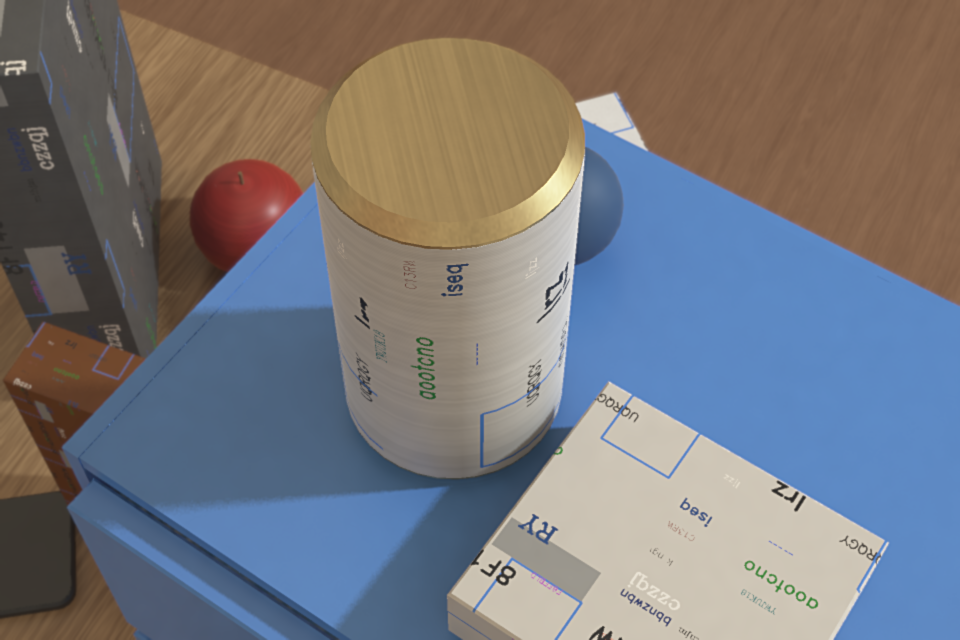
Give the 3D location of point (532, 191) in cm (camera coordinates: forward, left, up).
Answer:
(33.3, -1.2, 3.0)

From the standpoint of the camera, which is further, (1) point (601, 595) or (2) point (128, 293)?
(2) point (128, 293)

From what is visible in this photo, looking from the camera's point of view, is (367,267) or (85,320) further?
(85,320)

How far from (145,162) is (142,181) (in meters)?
0.023

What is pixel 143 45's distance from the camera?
1093 millimetres

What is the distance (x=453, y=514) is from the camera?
16.61 inches

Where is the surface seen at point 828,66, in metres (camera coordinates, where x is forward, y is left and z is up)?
(1.940, -0.468, 0.340)

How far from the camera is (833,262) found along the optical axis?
47.3 cm

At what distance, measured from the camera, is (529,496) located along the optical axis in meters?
0.396

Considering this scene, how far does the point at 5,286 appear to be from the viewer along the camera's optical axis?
0.969 m

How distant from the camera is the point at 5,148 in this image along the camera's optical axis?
28.18 inches

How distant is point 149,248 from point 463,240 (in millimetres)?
653

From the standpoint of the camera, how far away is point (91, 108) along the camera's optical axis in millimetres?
792

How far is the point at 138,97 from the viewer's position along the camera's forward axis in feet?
3.119

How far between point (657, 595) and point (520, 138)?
0.127 m

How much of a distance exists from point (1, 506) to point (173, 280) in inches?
7.52

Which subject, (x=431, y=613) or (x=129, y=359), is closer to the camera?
(x=431, y=613)
